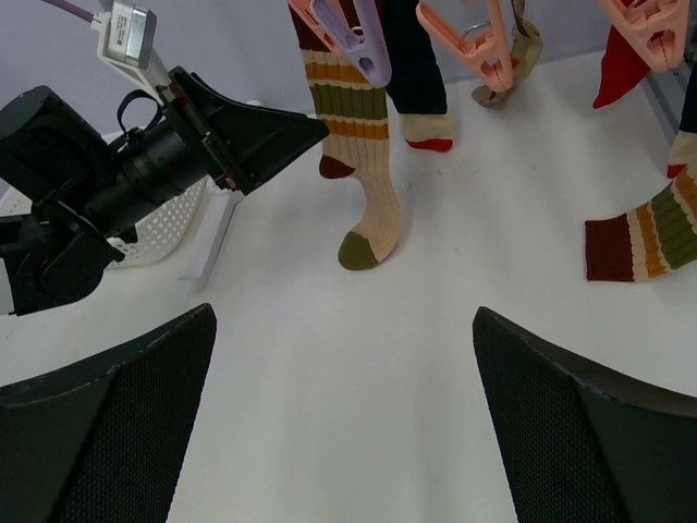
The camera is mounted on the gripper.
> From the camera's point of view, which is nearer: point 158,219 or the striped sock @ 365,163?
The striped sock @ 365,163 is in front.
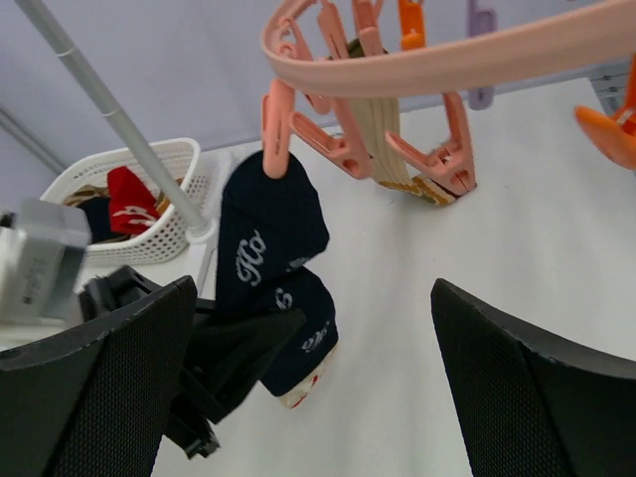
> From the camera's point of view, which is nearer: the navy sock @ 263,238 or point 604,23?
Point 604,23 is in front.
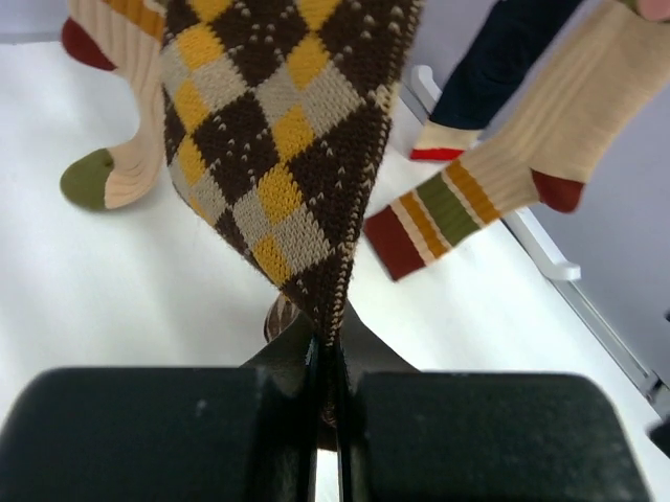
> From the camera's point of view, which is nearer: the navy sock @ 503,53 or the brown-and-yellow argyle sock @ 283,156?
The brown-and-yellow argyle sock is in front.
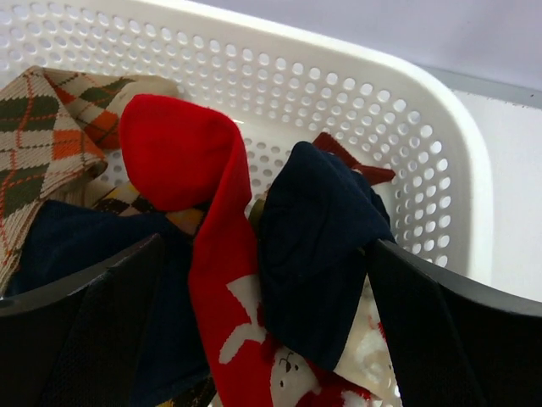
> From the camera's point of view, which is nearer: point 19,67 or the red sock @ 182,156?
The red sock @ 182,156 is in front.
